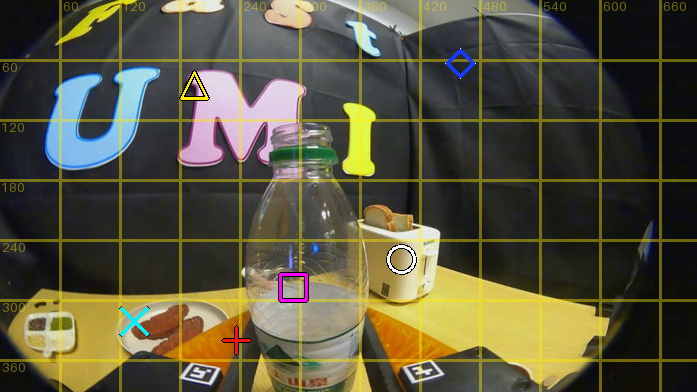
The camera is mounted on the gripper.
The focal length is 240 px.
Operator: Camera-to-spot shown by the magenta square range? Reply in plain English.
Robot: That's 88mm.
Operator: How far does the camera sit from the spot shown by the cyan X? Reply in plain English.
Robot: It's 210mm away.
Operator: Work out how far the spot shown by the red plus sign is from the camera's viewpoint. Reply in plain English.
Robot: Maybe 86mm.
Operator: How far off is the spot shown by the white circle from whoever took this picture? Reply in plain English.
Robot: Roughly 406mm from the viewpoint.
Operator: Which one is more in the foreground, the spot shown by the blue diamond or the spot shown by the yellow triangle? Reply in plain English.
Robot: That's the spot shown by the yellow triangle.
